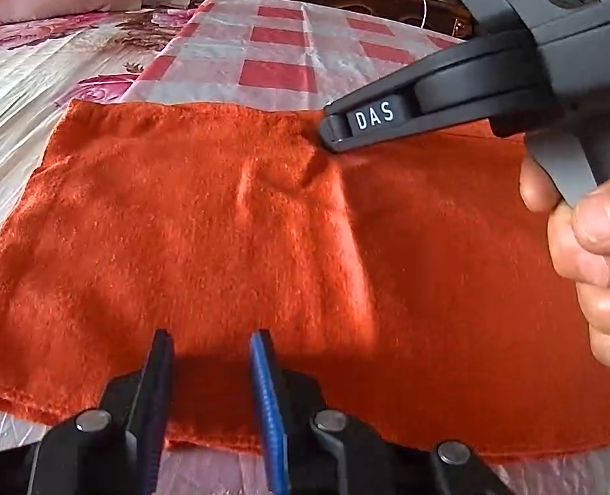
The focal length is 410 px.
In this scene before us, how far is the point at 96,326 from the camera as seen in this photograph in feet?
0.398

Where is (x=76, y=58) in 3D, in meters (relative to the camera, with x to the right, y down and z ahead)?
(-0.398, -0.351, 0.597)

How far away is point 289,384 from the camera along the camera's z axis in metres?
0.094

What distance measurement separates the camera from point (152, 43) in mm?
677

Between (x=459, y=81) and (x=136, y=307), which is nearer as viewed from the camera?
(x=459, y=81)

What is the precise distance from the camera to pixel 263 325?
132mm

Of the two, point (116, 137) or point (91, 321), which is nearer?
point (91, 321)

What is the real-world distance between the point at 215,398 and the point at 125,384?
0.119 feet

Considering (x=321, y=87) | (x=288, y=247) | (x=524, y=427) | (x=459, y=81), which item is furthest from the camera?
(x=321, y=87)

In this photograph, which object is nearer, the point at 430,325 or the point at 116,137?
the point at 430,325

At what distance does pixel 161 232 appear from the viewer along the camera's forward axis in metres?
0.154

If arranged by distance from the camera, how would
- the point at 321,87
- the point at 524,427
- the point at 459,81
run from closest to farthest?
the point at 459,81 → the point at 524,427 → the point at 321,87

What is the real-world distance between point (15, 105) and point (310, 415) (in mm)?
613

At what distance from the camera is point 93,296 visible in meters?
0.128

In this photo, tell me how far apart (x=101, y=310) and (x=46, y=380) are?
3.2 centimetres

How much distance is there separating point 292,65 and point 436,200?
0.194m

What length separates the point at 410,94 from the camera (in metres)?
0.116

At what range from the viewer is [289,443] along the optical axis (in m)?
0.074

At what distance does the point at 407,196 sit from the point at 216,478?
0.143 metres

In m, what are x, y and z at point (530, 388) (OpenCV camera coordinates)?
(0.086, 0.050, 0.128)

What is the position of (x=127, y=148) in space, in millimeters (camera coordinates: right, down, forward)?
(-89, -51, 189)

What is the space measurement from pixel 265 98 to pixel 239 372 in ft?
0.656

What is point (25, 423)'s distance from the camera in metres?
0.098
